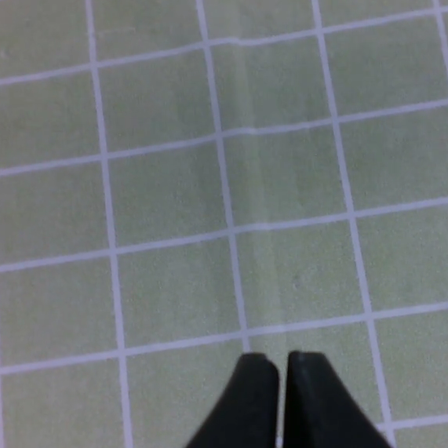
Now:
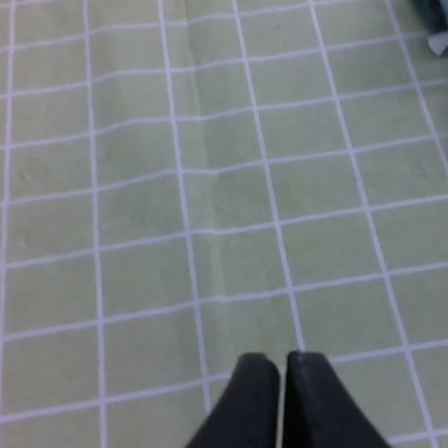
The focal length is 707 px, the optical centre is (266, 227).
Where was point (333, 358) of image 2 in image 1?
[386, 207]
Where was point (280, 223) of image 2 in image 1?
[324, 30]
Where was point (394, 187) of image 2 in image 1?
out of view
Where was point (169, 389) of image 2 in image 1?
[190, 241]
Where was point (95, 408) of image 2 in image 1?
[104, 261]
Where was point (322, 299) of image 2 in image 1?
[375, 132]
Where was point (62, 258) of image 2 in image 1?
[52, 75]
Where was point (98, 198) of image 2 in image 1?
out of view
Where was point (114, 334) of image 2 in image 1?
[121, 173]
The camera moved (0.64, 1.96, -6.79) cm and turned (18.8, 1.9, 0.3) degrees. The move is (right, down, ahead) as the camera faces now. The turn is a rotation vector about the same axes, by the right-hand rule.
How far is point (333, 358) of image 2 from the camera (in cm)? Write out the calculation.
In image 1: (386, 207)
Lens distortion: small
With the camera's turn undone = (386, 207) rotated by (-18.8, -1.9, -0.3) degrees = (367, 444)
Disparity in y = 444 - 358 = 86 px
Pixels from centre = 444 - 227 = 217 px
Depth = (focal length * move down - pixels from centre * move ahead) / disparity = (707 * 1.96 - 217 * (-6.79)) / 86 = (1385.72 - (-1473.43)) / 86 = 2859.15 / 86 = 33.2 cm
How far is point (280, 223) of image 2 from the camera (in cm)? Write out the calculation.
In image 1: (324, 30)
Lens distortion: small
With the camera's turn undone = (324, 30) rotated by (-18.8, -1.9, -0.3) degrees = (298, 267)
Disparity in y = 267 - 223 = 44 px
Pixels from centre = 267 - 227 = 40 px
Depth = (focal length * move down - pixels from centre * move ahead) / disparity = (707 * 1.96 - 40 * (-6.79)) / 44 = (1385.72 - (-271.6)) / 44 = 1657.32 / 44 = 37.7 cm
